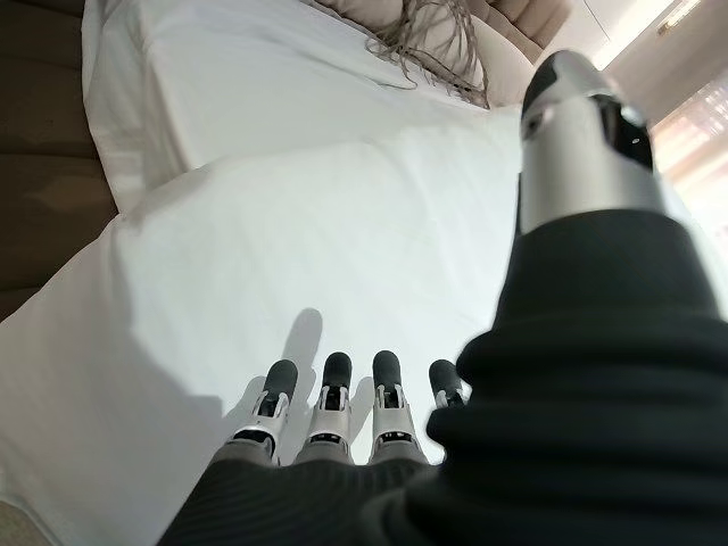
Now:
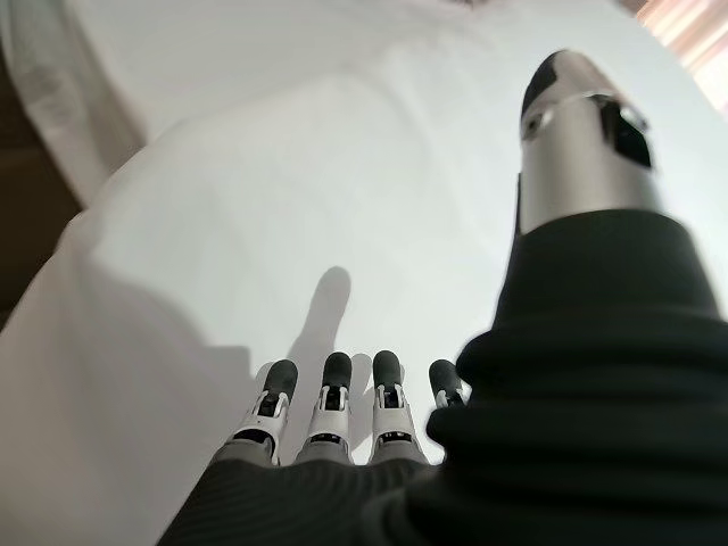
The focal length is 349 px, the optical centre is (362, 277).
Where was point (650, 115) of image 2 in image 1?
hidden
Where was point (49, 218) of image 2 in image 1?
[83, 225]
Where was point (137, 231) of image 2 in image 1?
[165, 240]
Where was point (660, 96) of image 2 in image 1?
hidden
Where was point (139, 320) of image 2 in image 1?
[150, 312]
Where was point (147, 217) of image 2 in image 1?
[176, 230]
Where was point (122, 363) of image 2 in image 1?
[126, 347]
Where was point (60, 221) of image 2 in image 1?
[93, 228]
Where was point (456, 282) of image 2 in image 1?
[432, 326]
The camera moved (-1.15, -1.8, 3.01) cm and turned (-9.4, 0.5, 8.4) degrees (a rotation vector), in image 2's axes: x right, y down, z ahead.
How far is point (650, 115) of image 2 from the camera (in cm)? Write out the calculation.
In image 1: hidden, so can't triangulate
Depth ≈ 47.4 cm
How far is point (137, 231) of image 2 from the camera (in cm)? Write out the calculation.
In image 1: (165, 240)
Lens distortion: small
With the camera's turn undone = (165, 240) rotated by (9.4, -0.5, -8.4) degrees = (148, 211)
Parallax in y = 211 - 231 = -20 px
Pixels from centre = 211 - 277 = -66 px
Depth = (focal length * move down - pixels from centre * move ahead) / parallax = (349 * (-1.8) - (-66) * 3.01) / (-20) = (-628.2 - (-198.66)) / (-20) = -429.54 / (-20) = 21.5 cm
